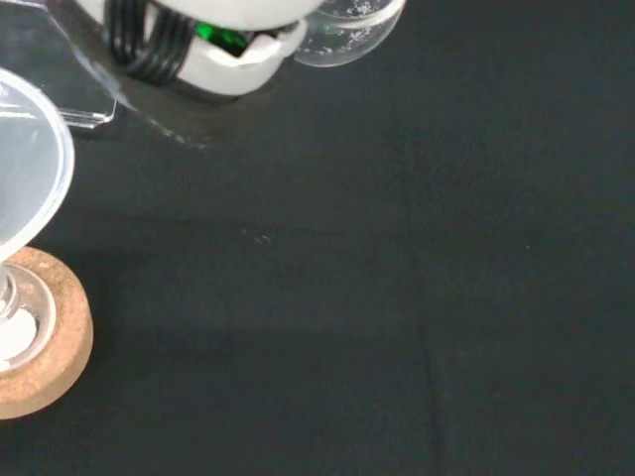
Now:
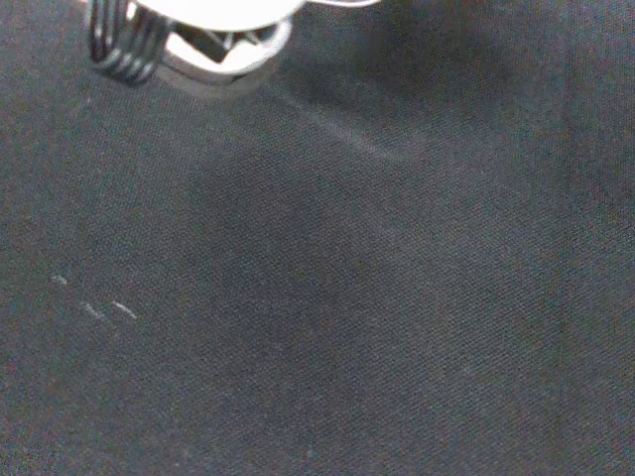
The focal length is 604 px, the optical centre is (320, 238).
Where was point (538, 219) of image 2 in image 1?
[400, 193]
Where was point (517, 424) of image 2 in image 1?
[404, 258]
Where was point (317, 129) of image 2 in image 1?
[318, 169]
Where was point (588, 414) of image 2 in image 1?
[427, 253]
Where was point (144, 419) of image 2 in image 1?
[284, 268]
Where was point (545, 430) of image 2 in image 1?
[414, 259]
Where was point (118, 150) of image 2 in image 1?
[251, 183]
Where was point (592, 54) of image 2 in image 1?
[410, 133]
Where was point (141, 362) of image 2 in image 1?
[278, 251]
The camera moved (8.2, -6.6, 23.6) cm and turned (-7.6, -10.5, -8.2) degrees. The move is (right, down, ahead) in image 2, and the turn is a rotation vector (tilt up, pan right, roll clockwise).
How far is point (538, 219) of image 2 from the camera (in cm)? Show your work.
In image 1: (400, 193)
Lens distortion: small
Corrected for the turn = (400, 193) rotated by (7.6, 10.5, 8.2) degrees = (531, 128)
Shift in y = 128 − 219 = -91 px
Pixels from centre = 128 − 238 = -110 px
Depth = (focal length × move down − pixels from centre × move ahead) ÷ shift = (604 × (-6.6) − (-110) × 23.6) ÷ (-91) = (-3986.4 − (-2596)) ÷ (-91) = -1390.4 ÷ (-91) = 15.3 cm
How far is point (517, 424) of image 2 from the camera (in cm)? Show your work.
In image 1: (404, 258)
Lens distortion: small
Corrected for the turn = (404, 258) rotated by (7.6, 10.5, 8.2) degrees = (523, 197)
Shift in y = 197 − 424 = -227 px
Pixels from centre = 197 − 238 = -41 px
Depth = (focal length × move down − pixels from centre × move ahead) ÷ shift = (604 × (-6.6) − (-41) × 23.6) ÷ (-227) = (-3986.4 − (-967.6)) ÷ (-227) = -3018.8 ÷ (-227) = 13.3 cm
